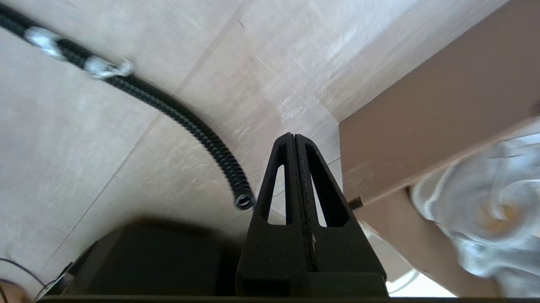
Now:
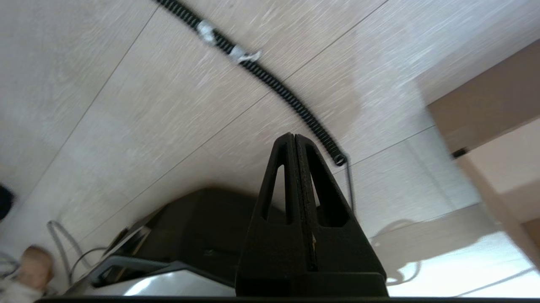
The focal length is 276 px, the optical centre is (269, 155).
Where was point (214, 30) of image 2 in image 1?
[56, 39]
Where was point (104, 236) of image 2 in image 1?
[58, 268]
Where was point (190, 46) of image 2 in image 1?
[44, 63]
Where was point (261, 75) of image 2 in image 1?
[139, 93]
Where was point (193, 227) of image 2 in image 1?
[95, 288]
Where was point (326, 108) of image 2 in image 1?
[238, 124]
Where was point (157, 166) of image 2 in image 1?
[77, 200]
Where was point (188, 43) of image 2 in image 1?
[39, 60]
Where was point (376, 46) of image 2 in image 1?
[277, 38]
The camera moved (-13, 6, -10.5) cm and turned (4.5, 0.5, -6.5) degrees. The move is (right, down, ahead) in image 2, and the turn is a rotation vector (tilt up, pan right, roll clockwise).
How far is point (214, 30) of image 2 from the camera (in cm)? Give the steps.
Same point in image 1: (56, 39)
Lens distortion: small
Without the rotation = (56, 39) rotated by (-4.5, -0.5, 6.5) degrees = (72, 40)
Shift in x = 72 - 214 = -142 px
Pixels from centre = 72 - 269 = -197 px
Depth = (focal length × move right - pixels from centre × move ahead) / shift = (276 × (-13) - (-197) × (-10.5)) / (-142) = (-3588 - 2068.5) / (-142) = -5656.5 / (-142) = 39.8 cm
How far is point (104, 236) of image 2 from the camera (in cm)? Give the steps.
Same point in image 1: (58, 268)
Lens distortion: small
Without the rotation = (58, 268) rotated by (-4.5, -0.5, 6.5) degrees = (34, 269)
Shift in x = 34 - 104 = -70 px
Pixels from centre = 34 - 269 = -235 px
Depth = (focal length × move right - pixels from centre × move ahead) / shift = (276 × (-13) - (-235) × (-10.5)) / (-70) = (-3588 - 2467.5) / (-70) = -6055.5 / (-70) = 86.5 cm
